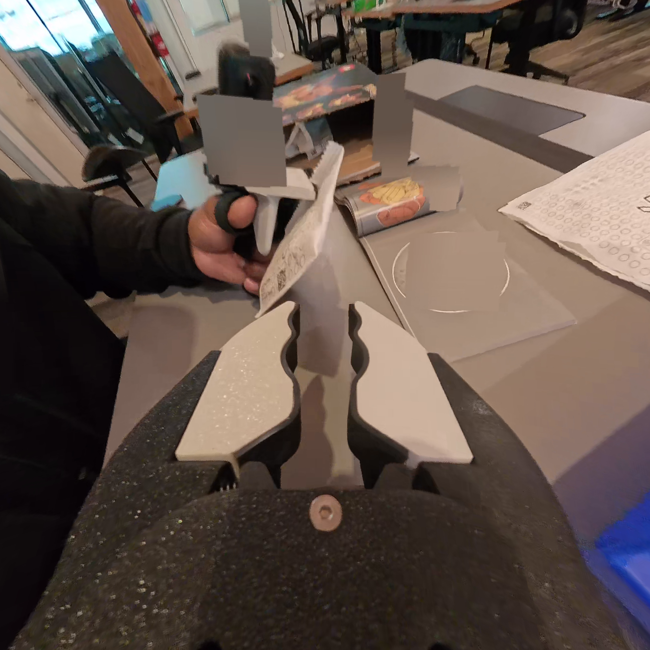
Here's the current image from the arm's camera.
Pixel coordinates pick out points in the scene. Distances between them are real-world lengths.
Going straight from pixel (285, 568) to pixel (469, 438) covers 5.0 centimetres.
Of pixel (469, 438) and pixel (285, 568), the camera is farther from pixel (469, 438).
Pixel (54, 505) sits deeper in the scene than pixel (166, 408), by 12.9 centimetres.
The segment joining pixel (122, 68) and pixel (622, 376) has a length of 276.3 centimetres.
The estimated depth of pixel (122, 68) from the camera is 176.1 centimetres.
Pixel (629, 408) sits 17.8 centimetres from the camera.
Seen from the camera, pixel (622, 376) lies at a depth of 18.9 centimetres.
